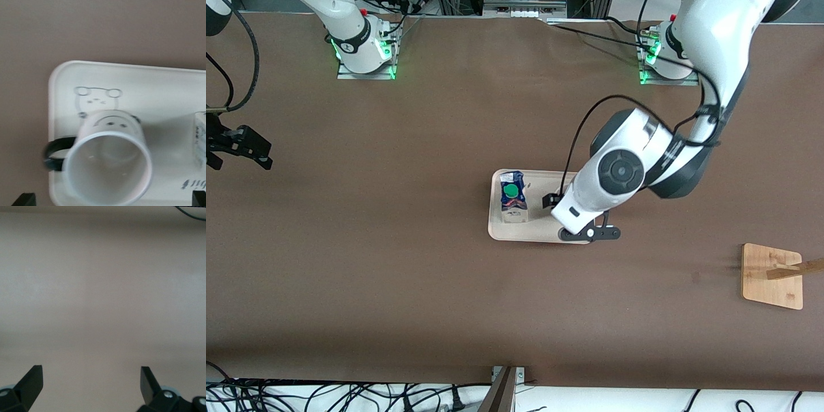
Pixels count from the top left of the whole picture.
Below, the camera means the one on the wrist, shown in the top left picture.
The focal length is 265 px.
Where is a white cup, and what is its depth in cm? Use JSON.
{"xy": [108, 159], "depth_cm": 37.1}
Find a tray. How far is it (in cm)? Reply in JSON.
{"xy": [171, 85], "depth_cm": 34.9}
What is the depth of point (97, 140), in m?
0.362
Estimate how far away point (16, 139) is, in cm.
35.7
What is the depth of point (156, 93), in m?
0.351
